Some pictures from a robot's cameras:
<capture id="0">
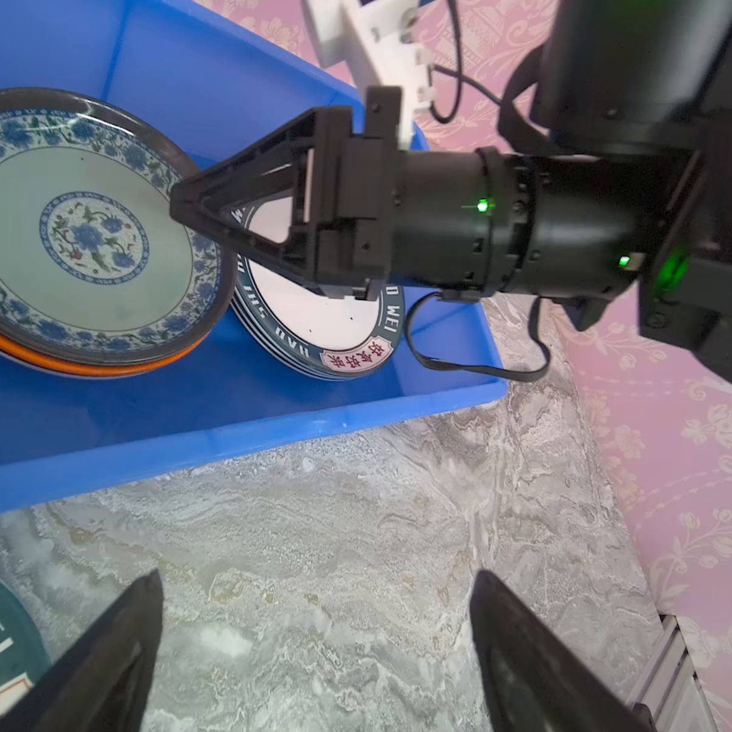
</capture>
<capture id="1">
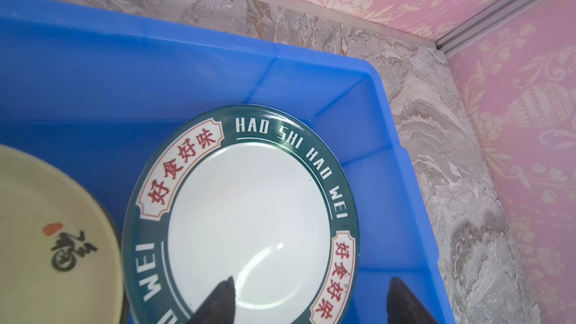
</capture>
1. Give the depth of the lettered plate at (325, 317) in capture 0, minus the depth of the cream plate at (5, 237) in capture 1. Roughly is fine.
208 millimeters
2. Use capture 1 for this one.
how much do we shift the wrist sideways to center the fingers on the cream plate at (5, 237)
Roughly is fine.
145 millimeters to the left
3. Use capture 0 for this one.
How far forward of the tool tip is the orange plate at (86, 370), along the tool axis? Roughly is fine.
~110 millimeters
